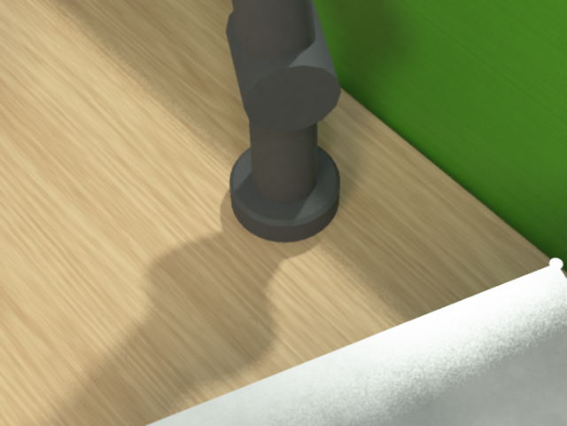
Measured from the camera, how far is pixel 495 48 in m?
0.979

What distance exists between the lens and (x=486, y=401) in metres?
0.781

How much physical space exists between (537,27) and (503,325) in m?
0.255

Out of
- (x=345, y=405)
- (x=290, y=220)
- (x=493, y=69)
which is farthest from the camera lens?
(x=290, y=220)

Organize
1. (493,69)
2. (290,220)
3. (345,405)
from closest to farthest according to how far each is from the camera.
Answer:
(345,405)
(493,69)
(290,220)

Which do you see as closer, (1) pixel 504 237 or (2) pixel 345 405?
(2) pixel 345 405

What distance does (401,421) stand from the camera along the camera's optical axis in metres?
0.774

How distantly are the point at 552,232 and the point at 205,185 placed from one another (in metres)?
0.337

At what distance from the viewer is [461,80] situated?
1.046 m

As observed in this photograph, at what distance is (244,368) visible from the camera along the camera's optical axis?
3.356ft

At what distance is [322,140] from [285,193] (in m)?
0.122

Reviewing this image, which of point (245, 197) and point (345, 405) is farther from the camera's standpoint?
point (245, 197)

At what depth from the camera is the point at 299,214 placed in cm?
107.5

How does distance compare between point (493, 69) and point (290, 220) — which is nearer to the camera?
point (493, 69)

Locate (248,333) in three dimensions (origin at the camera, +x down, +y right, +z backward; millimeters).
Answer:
(109, -32, -1044)

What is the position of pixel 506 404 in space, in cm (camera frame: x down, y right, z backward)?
(12.9, 15.1, -78.0)

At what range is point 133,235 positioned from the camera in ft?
3.630

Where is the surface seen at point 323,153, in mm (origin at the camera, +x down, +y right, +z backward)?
(-57, 39, -1116)

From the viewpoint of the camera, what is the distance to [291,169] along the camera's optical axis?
3.413 ft

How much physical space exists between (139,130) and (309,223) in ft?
0.725

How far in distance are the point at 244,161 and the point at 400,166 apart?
0.158 m

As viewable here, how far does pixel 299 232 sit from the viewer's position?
42.66 inches

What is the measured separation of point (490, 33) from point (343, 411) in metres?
0.370
